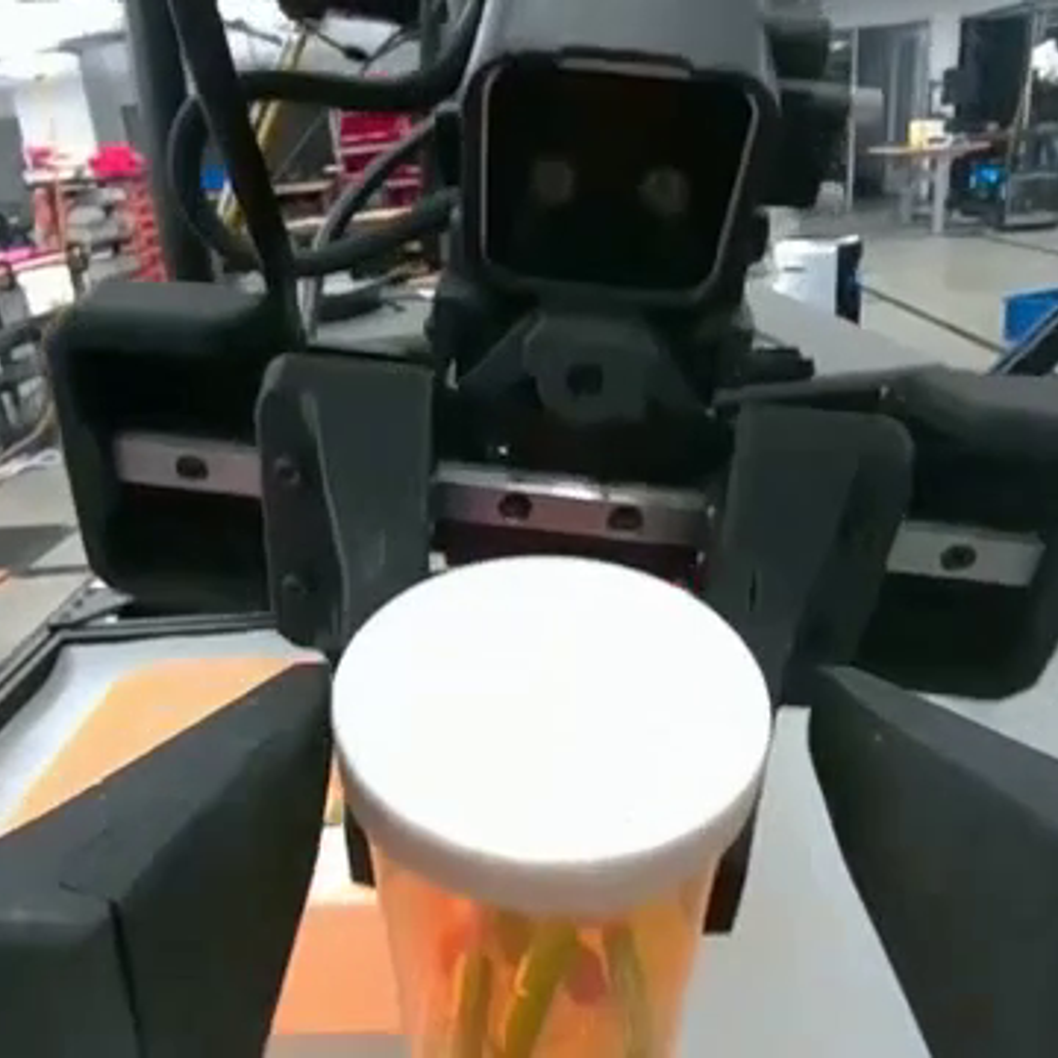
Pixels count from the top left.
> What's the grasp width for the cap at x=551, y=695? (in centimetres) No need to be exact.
Approximately 4 centimetres.
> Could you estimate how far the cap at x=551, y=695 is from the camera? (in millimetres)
Approximately 97 millimetres.
